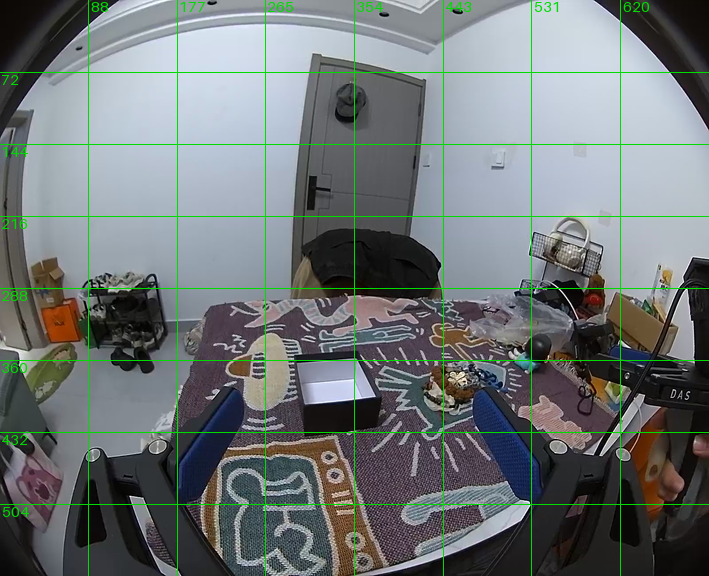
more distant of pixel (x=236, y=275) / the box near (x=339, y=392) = pixel (x=236, y=275)
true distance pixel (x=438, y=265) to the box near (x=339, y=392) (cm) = 75.6
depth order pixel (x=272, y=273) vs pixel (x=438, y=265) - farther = pixel (x=272, y=273)
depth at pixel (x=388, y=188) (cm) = 185.5
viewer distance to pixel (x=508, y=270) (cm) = 115.4
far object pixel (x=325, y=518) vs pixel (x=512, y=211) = pixel (x=512, y=211)
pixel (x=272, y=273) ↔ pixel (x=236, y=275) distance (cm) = 26.4
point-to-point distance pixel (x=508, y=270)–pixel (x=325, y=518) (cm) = 126.4
